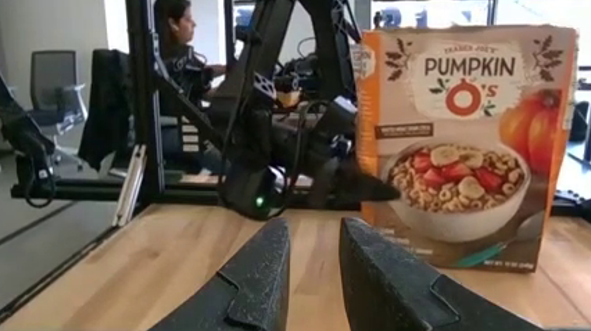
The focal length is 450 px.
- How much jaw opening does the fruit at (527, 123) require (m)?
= 0.058
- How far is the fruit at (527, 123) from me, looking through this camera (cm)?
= 47.4
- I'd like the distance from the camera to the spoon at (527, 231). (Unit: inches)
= 20.3
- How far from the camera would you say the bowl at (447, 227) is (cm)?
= 53.4
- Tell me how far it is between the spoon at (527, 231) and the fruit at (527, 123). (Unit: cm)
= 12.9
